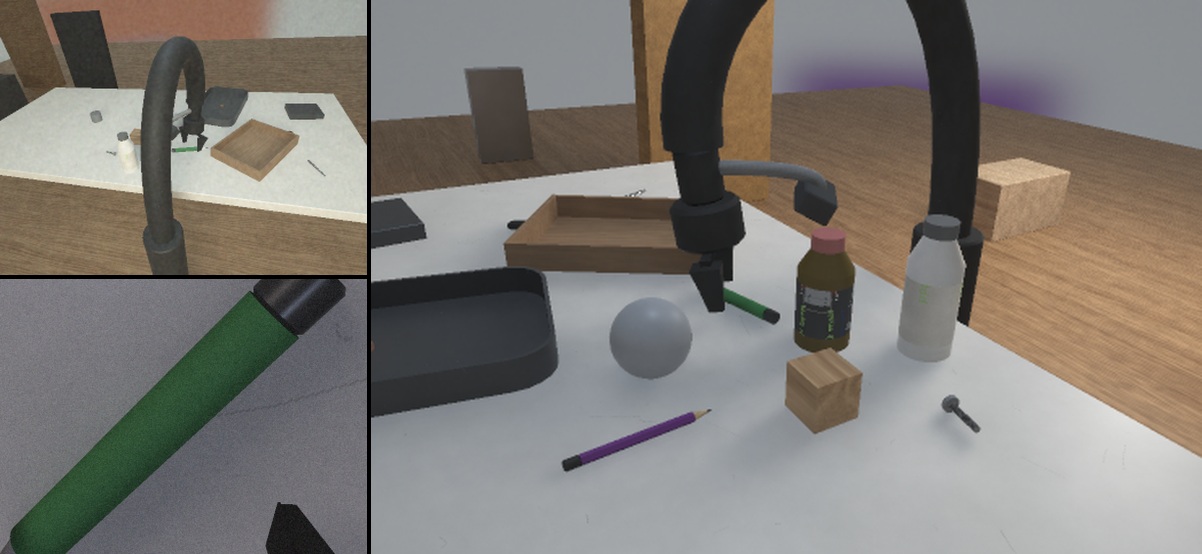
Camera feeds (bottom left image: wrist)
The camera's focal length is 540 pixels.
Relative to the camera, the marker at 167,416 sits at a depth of 108 millimeters.
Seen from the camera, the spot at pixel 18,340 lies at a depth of 110 millimeters.
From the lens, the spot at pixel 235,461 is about 131 millimeters away.
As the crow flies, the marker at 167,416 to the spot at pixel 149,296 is 24 millimeters.
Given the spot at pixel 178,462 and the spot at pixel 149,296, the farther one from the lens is the spot at pixel 178,462.
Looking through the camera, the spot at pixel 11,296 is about 105 millimeters away.
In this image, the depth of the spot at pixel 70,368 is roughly 114 millimeters.
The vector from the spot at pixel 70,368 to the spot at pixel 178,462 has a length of 35 millimeters.
